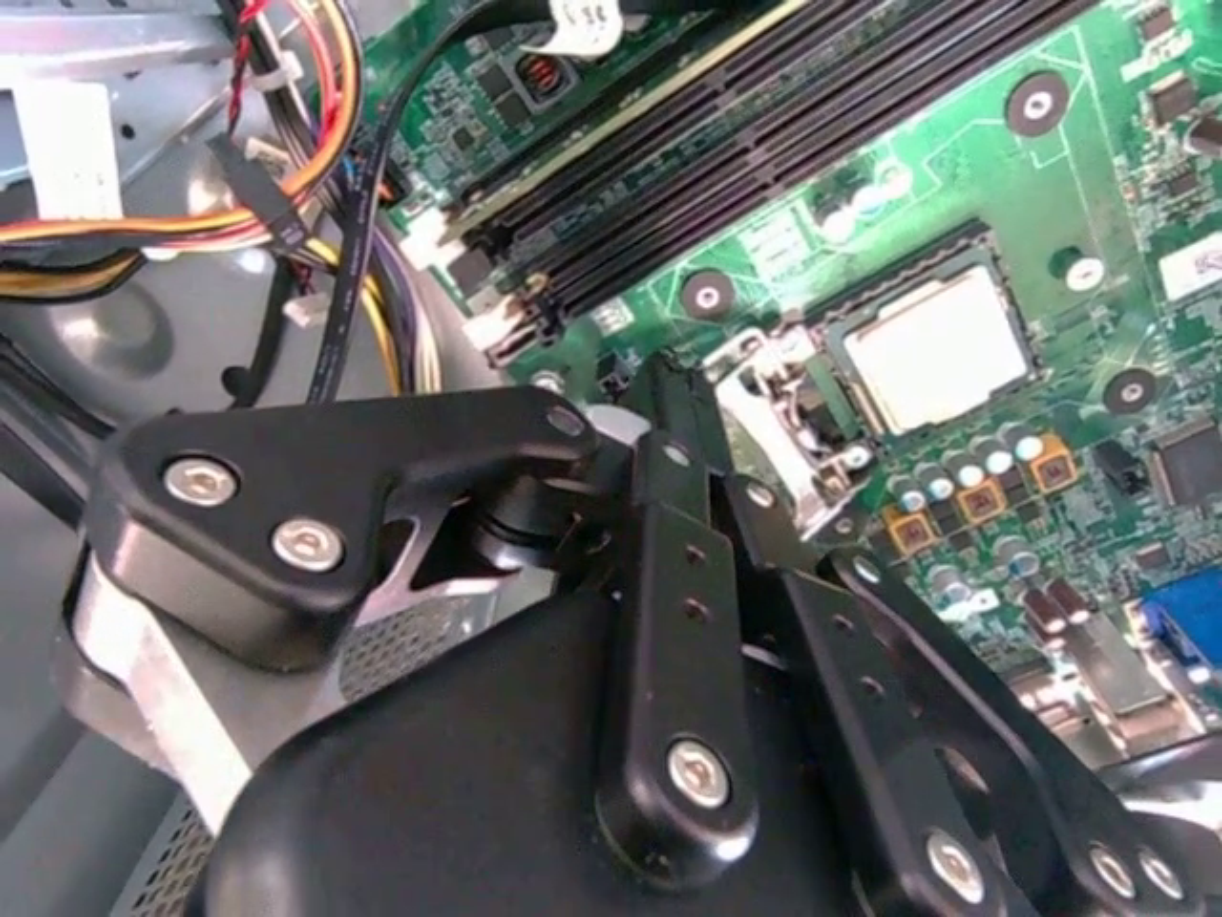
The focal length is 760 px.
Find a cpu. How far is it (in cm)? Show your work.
Location: (936, 356)
Endpoints: (867, 390), (1006, 315)
Span in the image = √((1006 − 867)² + (390 − 315)²) = 158 px
True span ≈ 3.4 cm
Distance from the camera = focal length × true span ÷ span in the image = 760 × 3.4 ÷ 158 = 16.4 cm
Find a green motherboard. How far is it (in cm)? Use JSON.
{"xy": [1070, 211], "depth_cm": 16.1}
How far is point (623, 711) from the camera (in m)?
0.069
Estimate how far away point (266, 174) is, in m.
0.120
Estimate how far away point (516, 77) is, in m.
0.144
